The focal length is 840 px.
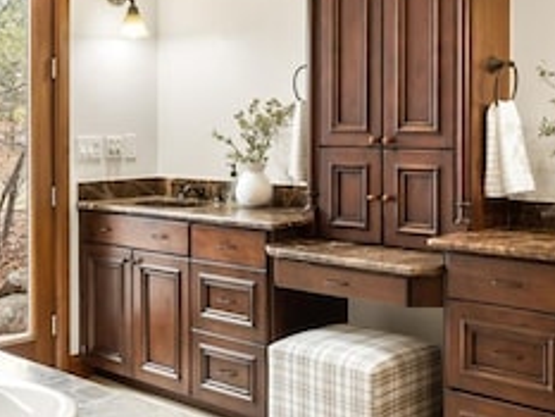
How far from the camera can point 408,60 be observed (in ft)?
10.8

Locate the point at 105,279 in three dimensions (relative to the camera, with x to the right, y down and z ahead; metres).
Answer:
(-0.82, 0.34, 3.99)

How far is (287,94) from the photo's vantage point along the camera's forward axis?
392cm

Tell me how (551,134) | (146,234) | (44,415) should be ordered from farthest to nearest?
(146,234) → (551,134) → (44,415)

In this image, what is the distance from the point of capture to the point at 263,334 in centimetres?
341

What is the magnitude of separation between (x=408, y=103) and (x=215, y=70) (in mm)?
1223

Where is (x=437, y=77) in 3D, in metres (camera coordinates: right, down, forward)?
(0.59, -0.50, 3.20)

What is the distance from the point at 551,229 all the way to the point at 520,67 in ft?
2.02

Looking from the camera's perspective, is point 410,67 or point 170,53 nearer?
point 410,67

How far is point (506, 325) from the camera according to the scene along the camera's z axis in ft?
9.11

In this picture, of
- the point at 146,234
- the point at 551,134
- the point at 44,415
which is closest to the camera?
the point at 44,415

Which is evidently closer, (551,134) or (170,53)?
(551,134)

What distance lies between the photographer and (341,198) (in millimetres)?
3514

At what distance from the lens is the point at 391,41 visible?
331 centimetres

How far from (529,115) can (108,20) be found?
2067mm

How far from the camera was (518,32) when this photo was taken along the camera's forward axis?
10.8 feet

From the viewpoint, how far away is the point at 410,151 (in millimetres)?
3292

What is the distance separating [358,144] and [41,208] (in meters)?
1.53

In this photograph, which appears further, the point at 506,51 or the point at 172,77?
the point at 172,77

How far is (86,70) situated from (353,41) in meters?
1.39

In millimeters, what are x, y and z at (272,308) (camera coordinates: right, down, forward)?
(-29, 388, 3398)

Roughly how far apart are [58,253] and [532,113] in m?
2.19

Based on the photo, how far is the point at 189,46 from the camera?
4.27 metres
